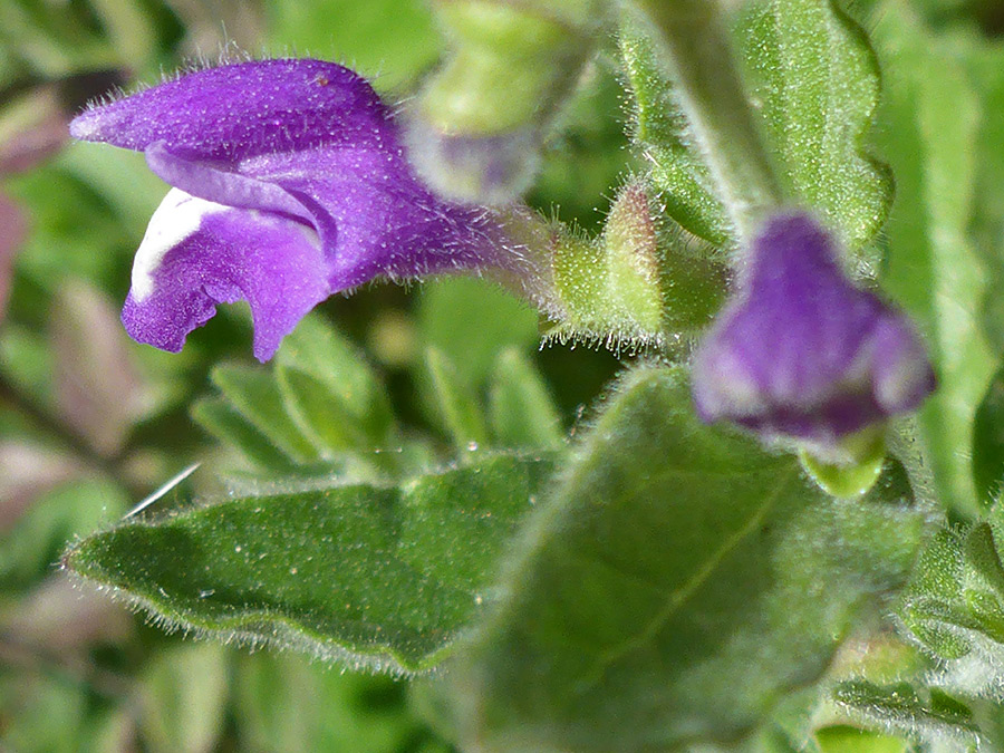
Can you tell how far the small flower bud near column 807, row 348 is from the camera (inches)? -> 1.9 inches.
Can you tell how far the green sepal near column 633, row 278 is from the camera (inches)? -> 2.3 inches.
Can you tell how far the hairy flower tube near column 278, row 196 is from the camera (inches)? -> 2.3 inches.
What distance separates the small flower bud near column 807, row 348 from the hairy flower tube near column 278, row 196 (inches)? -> 0.8 inches.
